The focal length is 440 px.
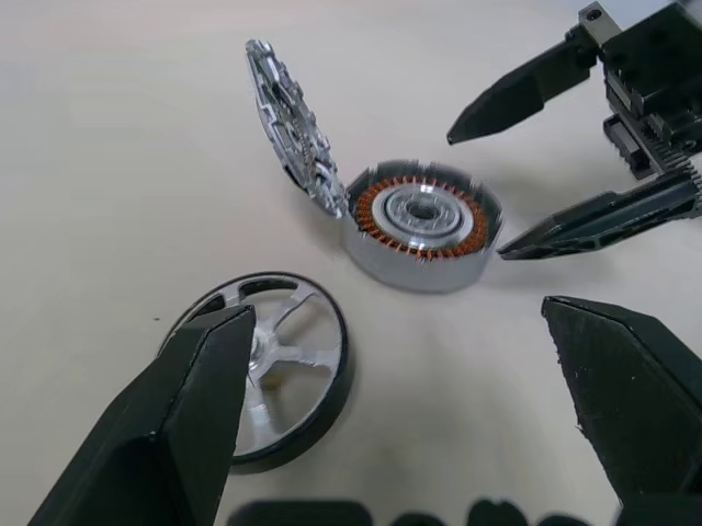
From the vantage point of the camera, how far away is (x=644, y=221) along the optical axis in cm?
17.3

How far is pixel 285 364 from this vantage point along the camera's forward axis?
0.169 m

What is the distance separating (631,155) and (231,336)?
0.186 meters

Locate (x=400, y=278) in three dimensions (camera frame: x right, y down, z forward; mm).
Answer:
(24, 6, 224)

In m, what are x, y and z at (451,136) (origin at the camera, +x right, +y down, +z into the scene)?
(0.057, -0.075, 0.252)

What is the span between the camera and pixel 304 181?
0.627 ft

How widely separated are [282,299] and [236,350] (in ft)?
0.326

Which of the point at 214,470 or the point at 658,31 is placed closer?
the point at 214,470

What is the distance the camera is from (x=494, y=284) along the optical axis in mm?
244

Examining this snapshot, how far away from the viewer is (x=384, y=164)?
0.254 meters

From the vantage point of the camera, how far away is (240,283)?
19.2 cm

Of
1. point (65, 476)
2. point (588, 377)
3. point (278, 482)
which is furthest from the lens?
point (278, 482)

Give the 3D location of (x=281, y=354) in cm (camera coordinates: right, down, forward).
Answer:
(-2.7, 3.4, 16.6)

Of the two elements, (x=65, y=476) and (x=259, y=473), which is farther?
(x=259, y=473)

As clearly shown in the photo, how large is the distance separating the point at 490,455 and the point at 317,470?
0.225ft

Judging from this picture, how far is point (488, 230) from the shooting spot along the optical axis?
231 millimetres

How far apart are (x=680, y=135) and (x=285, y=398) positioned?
18.2 cm

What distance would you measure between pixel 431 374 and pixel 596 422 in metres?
0.116

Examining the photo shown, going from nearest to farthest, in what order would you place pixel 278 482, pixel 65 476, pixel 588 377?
pixel 65 476 < pixel 588 377 < pixel 278 482

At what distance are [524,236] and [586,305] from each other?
0.396 feet

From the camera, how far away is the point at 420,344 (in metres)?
0.209

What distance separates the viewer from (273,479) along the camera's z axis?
0.166 metres
